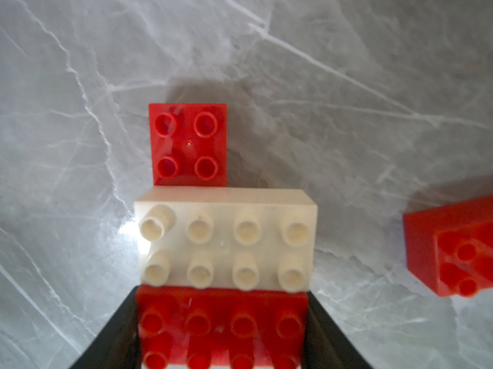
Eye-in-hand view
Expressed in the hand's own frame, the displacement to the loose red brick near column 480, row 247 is 0.11 m to the right, 0.02 m up and 0.01 m forward.
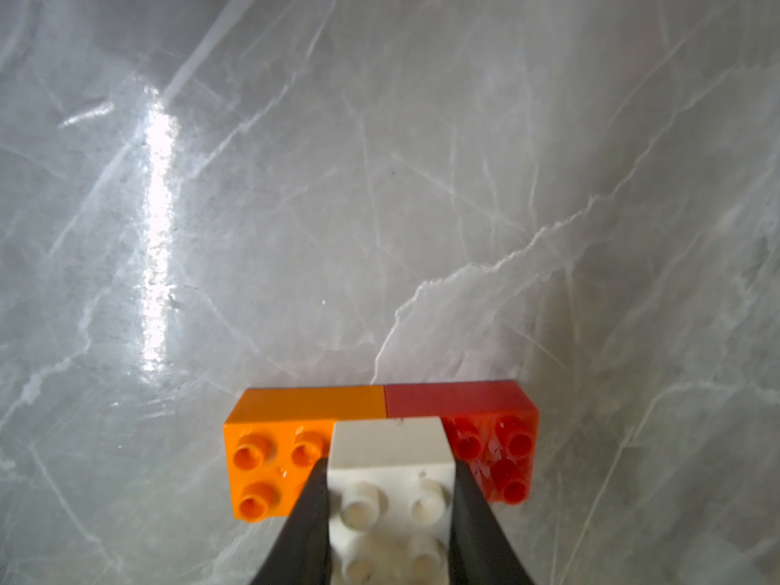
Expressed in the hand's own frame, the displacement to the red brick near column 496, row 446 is 0.03 m to the right, 0.00 m up and 0.01 m forward.
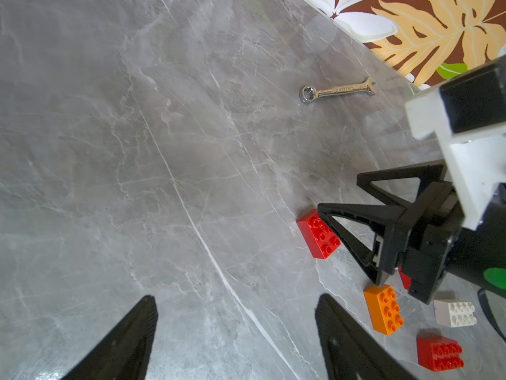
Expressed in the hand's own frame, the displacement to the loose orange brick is 0.19 m to the right, 0.17 m down and 0.12 m forward.
